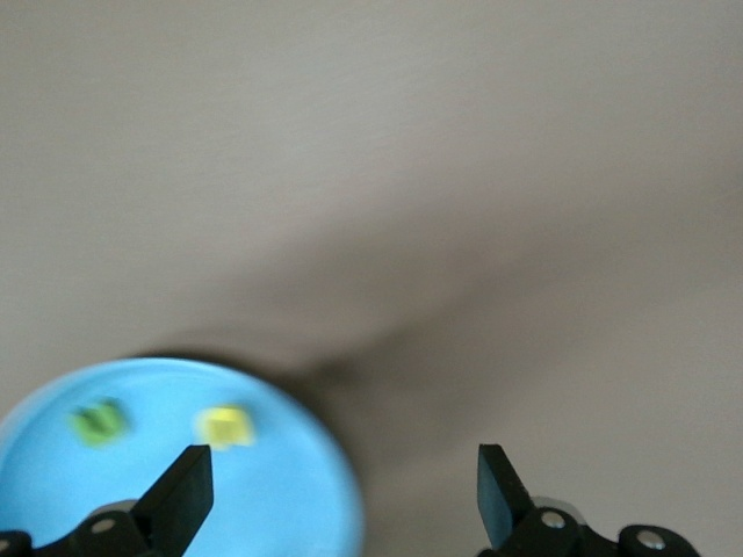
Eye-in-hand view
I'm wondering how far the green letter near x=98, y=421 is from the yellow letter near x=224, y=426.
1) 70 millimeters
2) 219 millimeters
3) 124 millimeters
1)
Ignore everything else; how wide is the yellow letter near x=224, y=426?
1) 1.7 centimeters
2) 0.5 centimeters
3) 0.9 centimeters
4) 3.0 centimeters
4)
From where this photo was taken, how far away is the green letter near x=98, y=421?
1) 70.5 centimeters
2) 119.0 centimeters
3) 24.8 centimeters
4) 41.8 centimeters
3)
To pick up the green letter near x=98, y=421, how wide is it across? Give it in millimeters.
27 millimeters
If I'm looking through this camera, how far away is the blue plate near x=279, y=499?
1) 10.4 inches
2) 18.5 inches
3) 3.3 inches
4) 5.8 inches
1)
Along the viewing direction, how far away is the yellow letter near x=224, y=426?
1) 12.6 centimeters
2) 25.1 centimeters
2)
